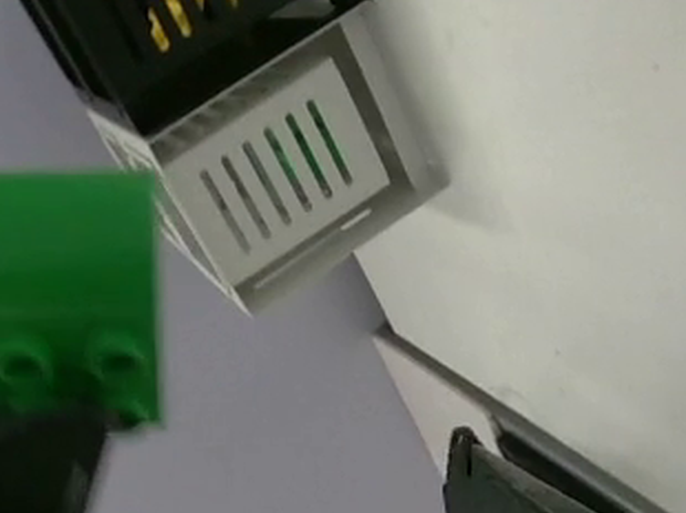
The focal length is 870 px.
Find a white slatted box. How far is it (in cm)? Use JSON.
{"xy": [288, 169], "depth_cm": 44.6}
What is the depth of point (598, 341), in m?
0.417
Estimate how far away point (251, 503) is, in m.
0.829
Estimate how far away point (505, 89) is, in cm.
35.8
